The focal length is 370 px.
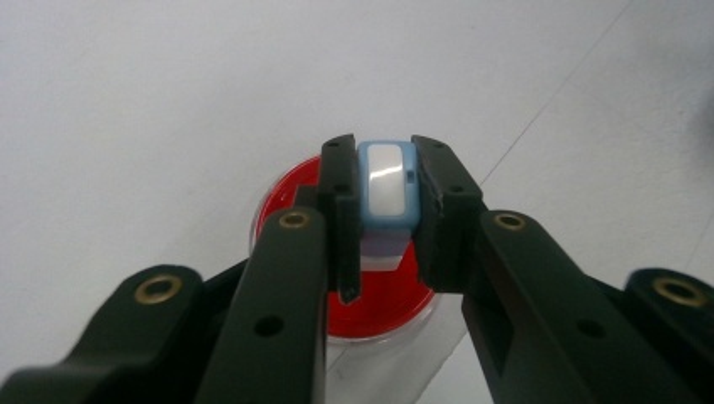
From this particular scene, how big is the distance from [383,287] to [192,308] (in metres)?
0.087

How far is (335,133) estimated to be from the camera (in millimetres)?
176

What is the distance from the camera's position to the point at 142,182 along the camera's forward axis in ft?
0.524

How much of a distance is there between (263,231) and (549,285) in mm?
53

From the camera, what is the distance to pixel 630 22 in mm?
220

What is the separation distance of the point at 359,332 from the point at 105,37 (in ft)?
0.640

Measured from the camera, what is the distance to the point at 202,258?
5.88 inches

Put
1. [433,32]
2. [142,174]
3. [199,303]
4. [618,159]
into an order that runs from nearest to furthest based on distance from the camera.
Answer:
1. [199,303]
2. [142,174]
3. [618,159]
4. [433,32]

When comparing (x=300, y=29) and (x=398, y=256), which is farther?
(x=300, y=29)

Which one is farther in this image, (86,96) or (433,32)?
(433,32)

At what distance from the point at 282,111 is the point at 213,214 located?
0.060 metres

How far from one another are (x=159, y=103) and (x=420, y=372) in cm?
16.8

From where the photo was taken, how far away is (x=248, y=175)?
164 millimetres

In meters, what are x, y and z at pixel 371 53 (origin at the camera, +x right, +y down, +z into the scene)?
(0.008, -0.080, 0.197)

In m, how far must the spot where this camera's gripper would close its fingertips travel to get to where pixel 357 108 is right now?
0.086

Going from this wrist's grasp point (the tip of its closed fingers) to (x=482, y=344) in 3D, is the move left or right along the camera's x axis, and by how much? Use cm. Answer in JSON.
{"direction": "right", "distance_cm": 2.2}

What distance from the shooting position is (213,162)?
16.6 cm

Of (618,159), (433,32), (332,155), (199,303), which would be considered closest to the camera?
(199,303)

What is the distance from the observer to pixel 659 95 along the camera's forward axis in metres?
0.200

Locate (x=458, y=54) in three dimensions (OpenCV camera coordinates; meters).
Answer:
(0.056, -0.081, 0.201)

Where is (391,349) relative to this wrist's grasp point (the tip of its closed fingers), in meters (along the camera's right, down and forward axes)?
(0.009, 0.061, 0.033)

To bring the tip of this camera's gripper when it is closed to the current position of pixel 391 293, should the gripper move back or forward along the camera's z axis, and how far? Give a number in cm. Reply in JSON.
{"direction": "forward", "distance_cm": 2.8}

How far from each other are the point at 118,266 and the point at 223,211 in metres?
0.045

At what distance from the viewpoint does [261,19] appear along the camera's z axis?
0.657 ft

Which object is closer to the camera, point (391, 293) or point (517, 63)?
point (391, 293)

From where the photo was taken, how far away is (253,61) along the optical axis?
18.9cm

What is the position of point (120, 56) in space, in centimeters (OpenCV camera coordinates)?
(-12.1, -7.4, 18.4)
